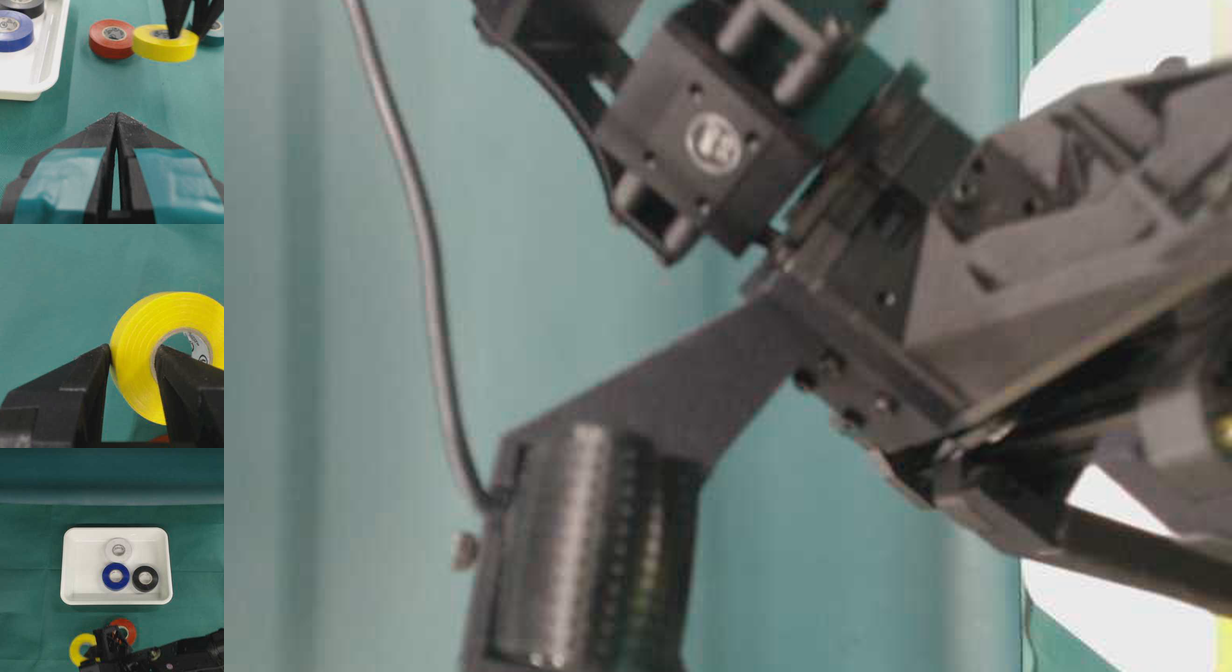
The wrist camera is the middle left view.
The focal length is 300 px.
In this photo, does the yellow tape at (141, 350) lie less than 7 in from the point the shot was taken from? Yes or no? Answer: yes
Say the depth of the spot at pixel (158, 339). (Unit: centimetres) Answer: 13.8 cm
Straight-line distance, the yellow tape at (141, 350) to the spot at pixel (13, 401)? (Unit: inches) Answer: 2.8 in
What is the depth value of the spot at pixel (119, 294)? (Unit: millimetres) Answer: 239 mm
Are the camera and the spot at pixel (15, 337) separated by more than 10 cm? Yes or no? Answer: yes
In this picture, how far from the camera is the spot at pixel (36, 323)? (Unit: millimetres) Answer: 220 mm
